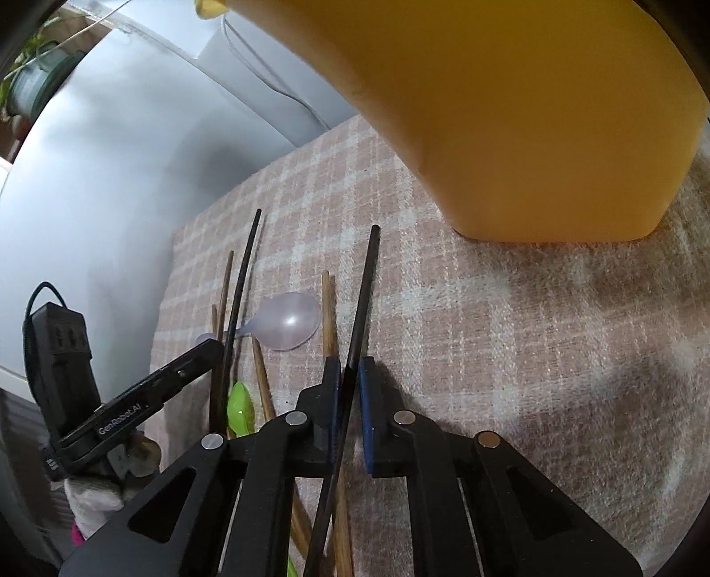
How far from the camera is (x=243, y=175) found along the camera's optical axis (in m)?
0.44

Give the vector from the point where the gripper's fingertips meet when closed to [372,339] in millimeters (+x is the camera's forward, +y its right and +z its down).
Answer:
(-1, 10, -15)

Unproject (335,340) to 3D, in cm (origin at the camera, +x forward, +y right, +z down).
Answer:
(14.0, -0.8, 2.4)

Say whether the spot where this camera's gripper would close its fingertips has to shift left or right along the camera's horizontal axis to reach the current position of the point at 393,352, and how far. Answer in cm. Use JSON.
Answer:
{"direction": "right", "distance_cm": 1.9}

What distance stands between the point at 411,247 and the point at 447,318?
1.63 inches

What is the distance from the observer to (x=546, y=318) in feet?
0.28

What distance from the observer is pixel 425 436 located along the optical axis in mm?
65

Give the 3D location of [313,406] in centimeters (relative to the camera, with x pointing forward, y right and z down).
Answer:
(8.4, -1.2, 3.7)

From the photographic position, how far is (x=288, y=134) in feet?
1.51

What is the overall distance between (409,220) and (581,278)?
9.1 centimetres

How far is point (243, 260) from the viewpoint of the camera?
0.698 feet

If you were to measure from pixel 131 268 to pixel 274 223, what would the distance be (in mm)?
313

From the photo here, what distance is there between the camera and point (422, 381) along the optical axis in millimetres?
108

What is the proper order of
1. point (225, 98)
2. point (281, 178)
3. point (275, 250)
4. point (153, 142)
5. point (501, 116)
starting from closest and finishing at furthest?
1. point (501, 116)
2. point (275, 250)
3. point (281, 178)
4. point (153, 142)
5. point (225, 98)

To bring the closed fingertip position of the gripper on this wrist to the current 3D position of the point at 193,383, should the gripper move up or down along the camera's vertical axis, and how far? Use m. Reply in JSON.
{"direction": "down", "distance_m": 0.046}

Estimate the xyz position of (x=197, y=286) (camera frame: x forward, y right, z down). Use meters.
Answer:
(0.271, -0.170, -0.010)

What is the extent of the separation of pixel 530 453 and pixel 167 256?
1.627ft

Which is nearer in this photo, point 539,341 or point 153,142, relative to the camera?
point 539,341

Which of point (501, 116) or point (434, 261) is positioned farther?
point (434, 261)

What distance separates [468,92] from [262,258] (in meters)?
0.19

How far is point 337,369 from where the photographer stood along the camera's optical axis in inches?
4.22

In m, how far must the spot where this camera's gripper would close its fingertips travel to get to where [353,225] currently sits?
0.09

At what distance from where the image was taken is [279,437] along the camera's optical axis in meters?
0.07

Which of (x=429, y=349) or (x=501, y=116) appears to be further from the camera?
(x=429, y=349)

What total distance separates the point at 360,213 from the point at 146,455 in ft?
0.75

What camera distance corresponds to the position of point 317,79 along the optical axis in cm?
29.6

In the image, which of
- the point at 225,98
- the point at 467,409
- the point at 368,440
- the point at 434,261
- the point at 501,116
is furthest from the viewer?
the point at 225,98
